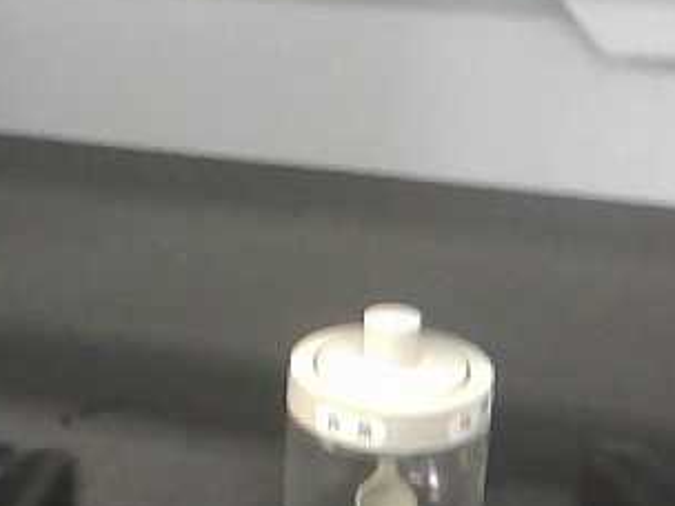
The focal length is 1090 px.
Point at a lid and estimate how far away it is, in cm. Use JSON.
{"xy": [396, 387], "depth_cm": 41.0}
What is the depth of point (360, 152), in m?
1.012
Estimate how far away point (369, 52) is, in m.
0.973
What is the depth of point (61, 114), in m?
1.081
